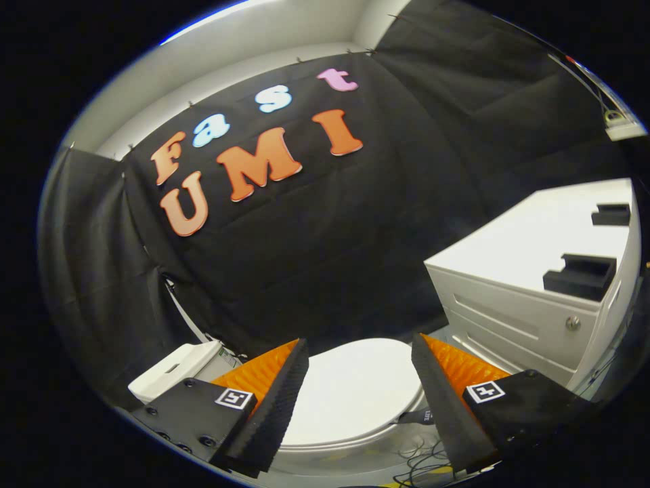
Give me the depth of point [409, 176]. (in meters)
I'd say 1.014m.
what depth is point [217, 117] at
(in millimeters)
About 1026mm.
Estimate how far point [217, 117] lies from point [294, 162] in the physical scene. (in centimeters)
Best guess: 68.2cm.
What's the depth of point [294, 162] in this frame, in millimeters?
1014mm, roughly.
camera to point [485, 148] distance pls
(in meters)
0.805m from the camera.
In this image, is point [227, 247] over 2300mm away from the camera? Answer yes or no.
No
